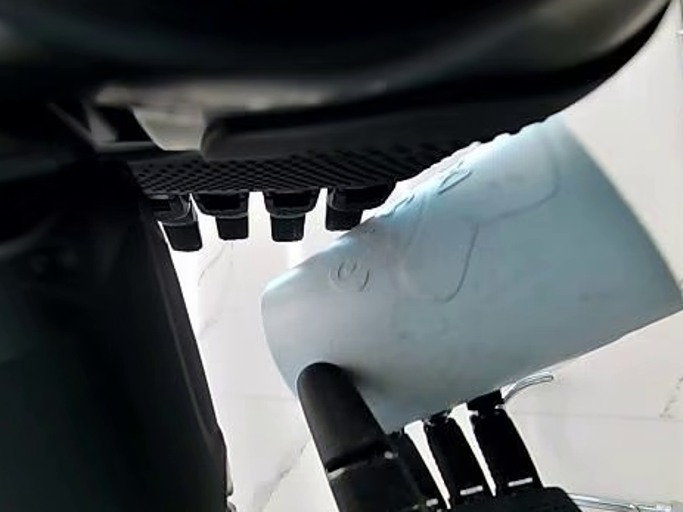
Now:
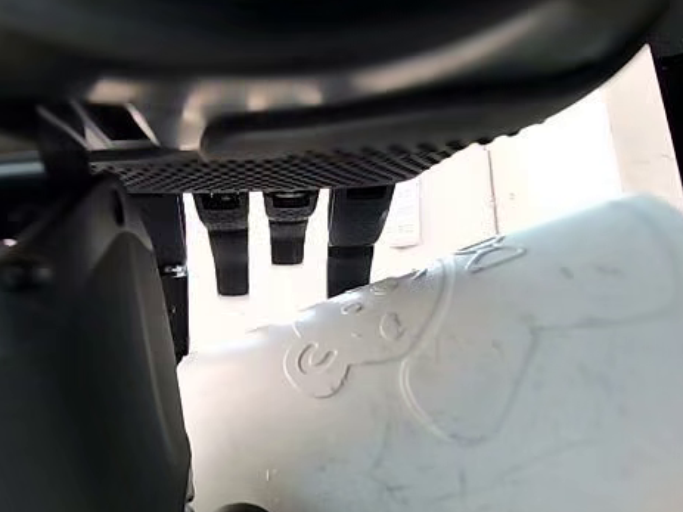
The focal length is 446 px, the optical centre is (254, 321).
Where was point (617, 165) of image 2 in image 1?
out of view
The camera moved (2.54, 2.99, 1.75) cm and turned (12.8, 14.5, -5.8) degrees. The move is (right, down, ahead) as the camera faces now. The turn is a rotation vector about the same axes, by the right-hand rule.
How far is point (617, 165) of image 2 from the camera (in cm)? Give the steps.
Same point in image 1: out of view, so can't triangulate
Estimated depth: about 35.0 cm
